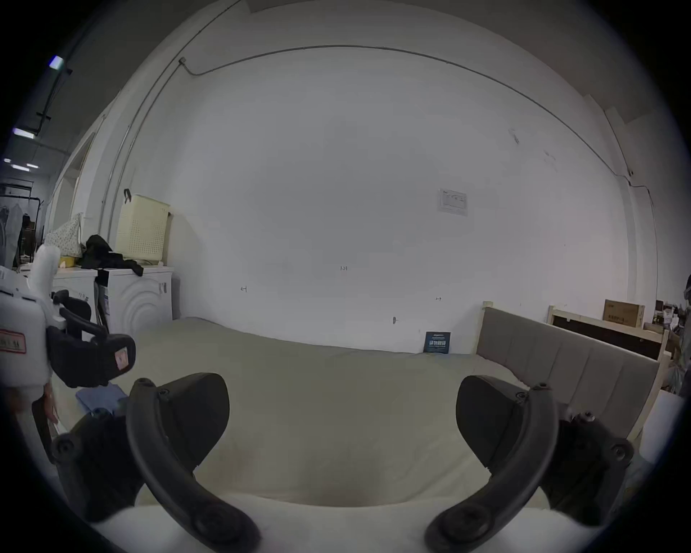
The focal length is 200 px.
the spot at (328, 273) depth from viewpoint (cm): 119.7
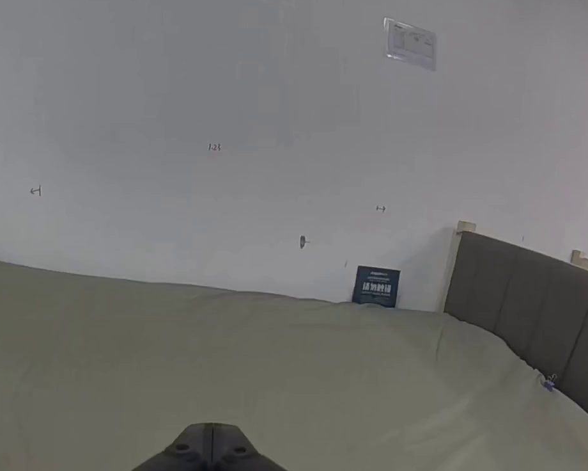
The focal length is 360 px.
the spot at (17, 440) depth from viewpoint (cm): 31.9
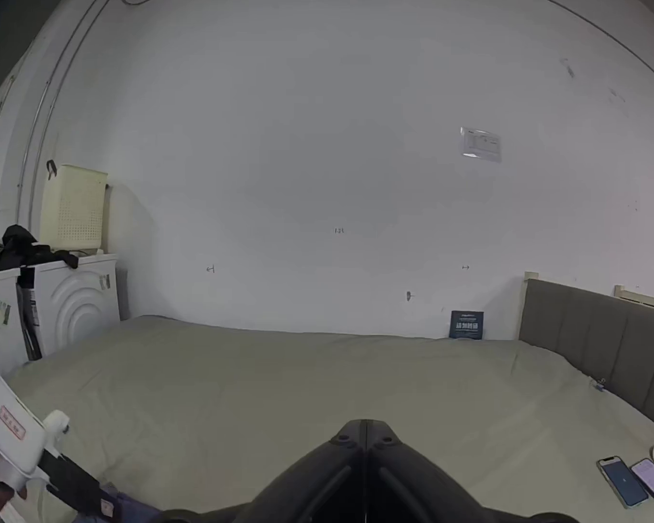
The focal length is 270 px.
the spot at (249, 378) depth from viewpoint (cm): 70.3
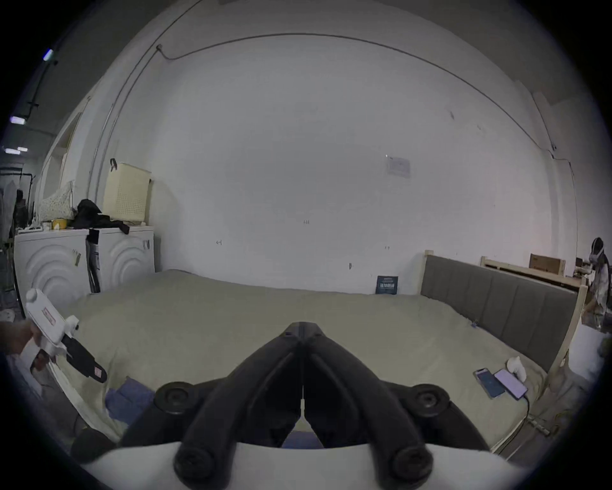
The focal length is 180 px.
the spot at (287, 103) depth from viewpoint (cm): 116.2
